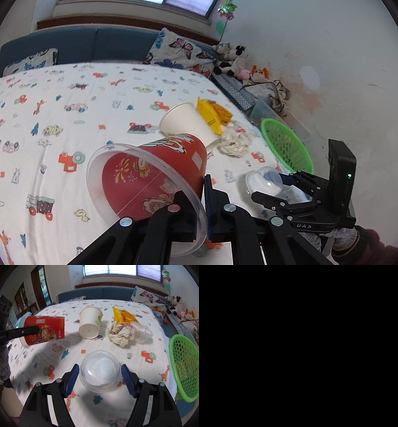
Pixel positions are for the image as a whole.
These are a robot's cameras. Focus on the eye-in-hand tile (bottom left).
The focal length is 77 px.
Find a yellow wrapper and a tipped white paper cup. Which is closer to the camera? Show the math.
Yellow wrapper: pixel (123, 314), depth ≈ 22.0 cm
Tipped white paper cup: pixel (90, 323), depth ≈ 17.4 cm
Compare the depths: 17.4 < 22.0
Answer: tipped white paper cup
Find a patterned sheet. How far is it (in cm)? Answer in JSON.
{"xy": [86, 345], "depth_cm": 19.5}
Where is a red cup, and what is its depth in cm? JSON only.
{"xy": [47, 329], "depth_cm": 13.4}
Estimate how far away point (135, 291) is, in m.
0.82
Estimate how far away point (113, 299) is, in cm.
105.1
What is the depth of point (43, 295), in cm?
167.4
